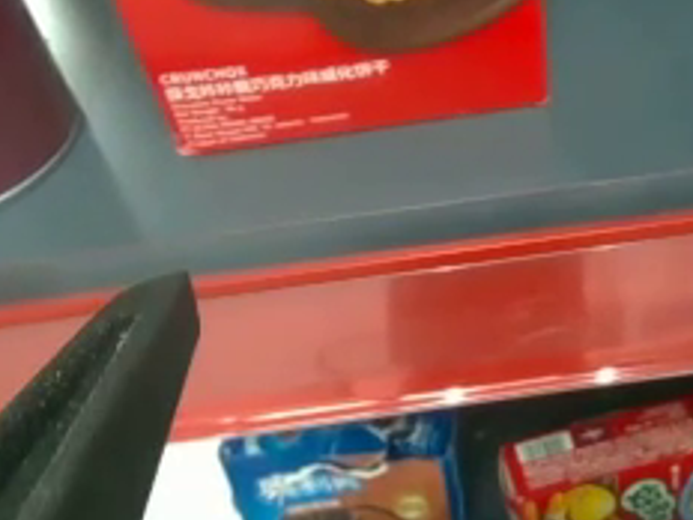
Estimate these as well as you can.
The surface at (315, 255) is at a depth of 215 millimeters.
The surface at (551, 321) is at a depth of 207 millimeters.
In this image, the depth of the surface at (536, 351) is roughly 208 millimeters.
